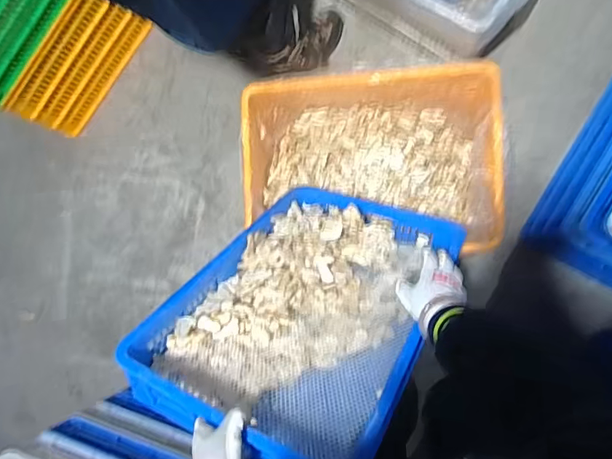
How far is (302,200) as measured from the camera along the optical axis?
1063 millimetres

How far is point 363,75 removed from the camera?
1.044m

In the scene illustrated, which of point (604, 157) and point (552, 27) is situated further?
point (552, 27)

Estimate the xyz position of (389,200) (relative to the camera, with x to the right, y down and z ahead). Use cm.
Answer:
(20.3, -6.9, 106.7)

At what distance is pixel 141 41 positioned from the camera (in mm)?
1498

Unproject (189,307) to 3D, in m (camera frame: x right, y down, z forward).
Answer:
(-0.210, 0.143, 0.783)

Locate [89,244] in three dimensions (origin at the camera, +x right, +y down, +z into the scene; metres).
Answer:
(-0.756, 0.056, 1.544)

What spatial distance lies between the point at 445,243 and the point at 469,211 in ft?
0.552

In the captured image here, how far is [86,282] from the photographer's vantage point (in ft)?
5.075

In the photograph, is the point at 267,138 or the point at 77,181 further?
the point at 77,181

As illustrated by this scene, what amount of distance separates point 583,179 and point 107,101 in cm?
144.5

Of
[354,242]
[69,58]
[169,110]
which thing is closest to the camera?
[354,242]

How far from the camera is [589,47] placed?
126.1 cm

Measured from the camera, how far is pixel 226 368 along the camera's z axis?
71.6cm

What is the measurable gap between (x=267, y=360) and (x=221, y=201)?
0.823m

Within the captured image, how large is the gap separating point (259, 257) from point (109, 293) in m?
0.930

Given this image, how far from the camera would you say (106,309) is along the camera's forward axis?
1572mm

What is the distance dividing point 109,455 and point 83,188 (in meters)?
0.928

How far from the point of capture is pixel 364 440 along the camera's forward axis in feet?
1.792

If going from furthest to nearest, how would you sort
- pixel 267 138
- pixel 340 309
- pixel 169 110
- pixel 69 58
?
pixel 169 110 > pixel 69 58 > pixel 267 138 > pixel 340 309

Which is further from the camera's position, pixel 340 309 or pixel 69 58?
pixel 69 58

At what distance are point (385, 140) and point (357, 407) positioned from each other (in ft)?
2.273

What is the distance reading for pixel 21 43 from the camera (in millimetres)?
1193
